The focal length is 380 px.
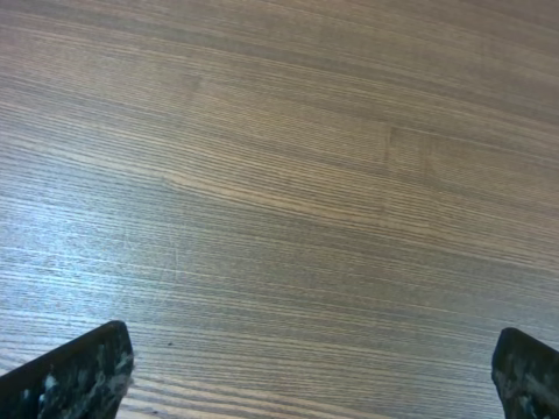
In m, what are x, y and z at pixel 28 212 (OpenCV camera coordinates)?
(-0.164, 0.002, 0.264)

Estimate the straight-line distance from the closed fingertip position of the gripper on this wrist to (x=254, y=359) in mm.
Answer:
163

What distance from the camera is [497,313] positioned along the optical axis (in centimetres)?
27.0

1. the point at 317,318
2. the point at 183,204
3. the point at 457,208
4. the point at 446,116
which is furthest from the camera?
the point at 446,116

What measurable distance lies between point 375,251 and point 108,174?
20.1 cm

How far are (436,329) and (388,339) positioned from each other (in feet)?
0.123

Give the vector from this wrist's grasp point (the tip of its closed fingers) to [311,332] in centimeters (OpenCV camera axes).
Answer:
(1.3, 4.9, 15.8)

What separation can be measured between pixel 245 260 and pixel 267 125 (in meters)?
0.113

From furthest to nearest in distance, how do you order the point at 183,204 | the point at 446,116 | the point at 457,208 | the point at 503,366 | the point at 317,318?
the point at 446,116 > the point at 457,208 > the point at 183,204 > the point at 317,318 > the point at 503,366

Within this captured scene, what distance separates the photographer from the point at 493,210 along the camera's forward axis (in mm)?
303

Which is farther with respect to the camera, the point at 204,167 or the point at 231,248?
the point at 204,167

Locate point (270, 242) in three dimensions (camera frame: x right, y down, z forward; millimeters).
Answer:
(-6, 24, 273)

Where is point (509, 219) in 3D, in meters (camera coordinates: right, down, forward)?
(0.195, 0.008, 0.302)

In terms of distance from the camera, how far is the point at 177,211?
0.275m

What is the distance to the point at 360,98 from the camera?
0.330 m

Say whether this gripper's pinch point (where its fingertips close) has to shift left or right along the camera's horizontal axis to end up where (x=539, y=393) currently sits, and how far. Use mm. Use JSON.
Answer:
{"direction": "right", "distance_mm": 45}

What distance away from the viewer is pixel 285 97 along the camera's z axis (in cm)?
32.2

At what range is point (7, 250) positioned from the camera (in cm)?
25.4

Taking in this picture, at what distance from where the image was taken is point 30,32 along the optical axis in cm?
31.7

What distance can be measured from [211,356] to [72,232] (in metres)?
0.123

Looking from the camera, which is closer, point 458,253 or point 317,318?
point 317,318

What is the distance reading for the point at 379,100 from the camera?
33.2 centimetres

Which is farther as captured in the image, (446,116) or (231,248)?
(446,116)

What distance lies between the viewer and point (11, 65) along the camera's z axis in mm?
304

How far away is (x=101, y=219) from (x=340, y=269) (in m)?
0.168

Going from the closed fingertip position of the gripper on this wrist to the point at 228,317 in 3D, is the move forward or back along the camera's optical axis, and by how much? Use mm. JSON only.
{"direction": "forward", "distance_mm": 157}

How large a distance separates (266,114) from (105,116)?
4.76 inches
